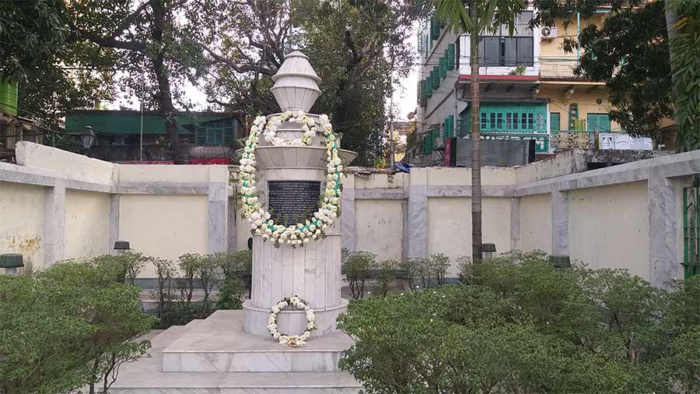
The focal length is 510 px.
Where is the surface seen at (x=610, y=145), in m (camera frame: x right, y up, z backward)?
(8.64, 1.71, -16.95)

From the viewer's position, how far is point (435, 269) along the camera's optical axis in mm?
10695

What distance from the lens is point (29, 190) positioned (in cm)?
941

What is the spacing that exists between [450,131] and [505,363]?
688 inches

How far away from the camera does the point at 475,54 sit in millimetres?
9203

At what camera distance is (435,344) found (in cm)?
353

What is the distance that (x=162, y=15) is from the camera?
52.1ft

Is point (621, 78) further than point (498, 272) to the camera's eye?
Yes

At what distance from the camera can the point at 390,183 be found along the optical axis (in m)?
13.7

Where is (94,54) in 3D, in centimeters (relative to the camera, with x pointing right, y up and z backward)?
(-899, 502, -1800)

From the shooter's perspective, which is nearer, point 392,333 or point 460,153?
point 392,333

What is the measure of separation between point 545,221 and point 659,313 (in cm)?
623

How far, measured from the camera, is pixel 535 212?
471 inches

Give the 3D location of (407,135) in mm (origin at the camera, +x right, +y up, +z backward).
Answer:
(3857, 4116, -34062)

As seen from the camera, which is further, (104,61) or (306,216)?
(104,61)

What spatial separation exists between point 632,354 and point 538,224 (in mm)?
7444

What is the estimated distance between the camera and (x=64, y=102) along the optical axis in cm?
1970

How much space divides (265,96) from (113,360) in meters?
15.6

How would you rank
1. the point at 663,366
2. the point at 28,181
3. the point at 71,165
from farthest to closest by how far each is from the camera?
the point at 71,165 → the point at 28,181 → the point at 663,366

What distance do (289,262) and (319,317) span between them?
0.84 m

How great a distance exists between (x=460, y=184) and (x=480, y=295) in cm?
744

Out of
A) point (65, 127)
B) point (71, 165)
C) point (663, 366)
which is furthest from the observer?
point (65, 127)

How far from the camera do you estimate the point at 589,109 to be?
20625 millimetres
